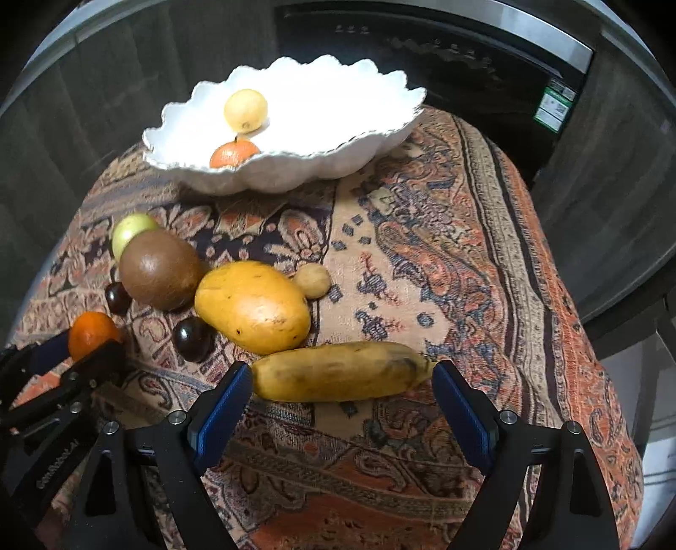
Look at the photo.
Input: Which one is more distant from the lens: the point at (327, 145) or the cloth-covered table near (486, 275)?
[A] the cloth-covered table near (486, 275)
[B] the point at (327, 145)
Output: B
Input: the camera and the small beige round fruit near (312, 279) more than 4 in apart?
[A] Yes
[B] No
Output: A
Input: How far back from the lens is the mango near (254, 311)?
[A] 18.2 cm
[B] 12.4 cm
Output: B
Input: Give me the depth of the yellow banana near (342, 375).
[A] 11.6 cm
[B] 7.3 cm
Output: A
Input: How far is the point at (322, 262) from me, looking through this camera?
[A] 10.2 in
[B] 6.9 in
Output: B
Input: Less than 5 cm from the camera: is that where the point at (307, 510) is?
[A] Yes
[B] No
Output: B
